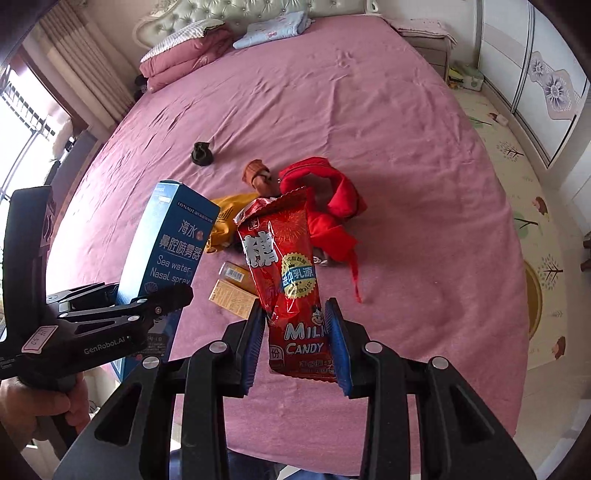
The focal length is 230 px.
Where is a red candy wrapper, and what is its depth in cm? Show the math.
Position in the image: (273, 232)
Opposite edges: (258, 294), (317, 285)
Size in the image = √((317 - 258)² + (294 - 285)²) = 60 px
True size ≈ 3.2 cm
Distance = focal length × true size / size in the image = 230 × 3.2 / 60 = 12.3 cm
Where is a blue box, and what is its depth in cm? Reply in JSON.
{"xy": [177, 220], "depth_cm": 14.7}
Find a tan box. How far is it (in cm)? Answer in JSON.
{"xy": [226, 295], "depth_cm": 31.3}
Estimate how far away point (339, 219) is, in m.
0.32
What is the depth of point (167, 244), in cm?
14.4
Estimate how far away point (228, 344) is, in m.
0.08
